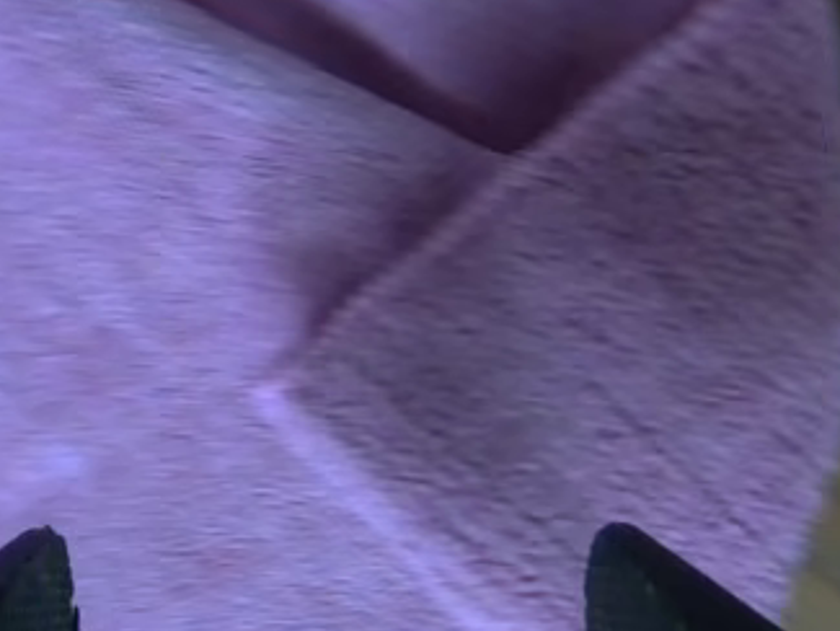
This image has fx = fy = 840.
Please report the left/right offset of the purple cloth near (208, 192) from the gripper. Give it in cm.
1.9 cm to the left to line up with the purple cloth.
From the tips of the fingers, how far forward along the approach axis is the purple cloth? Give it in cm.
Around 6.6 cm to go.
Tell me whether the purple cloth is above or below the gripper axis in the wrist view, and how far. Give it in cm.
Around 2.5 cm up, I think.
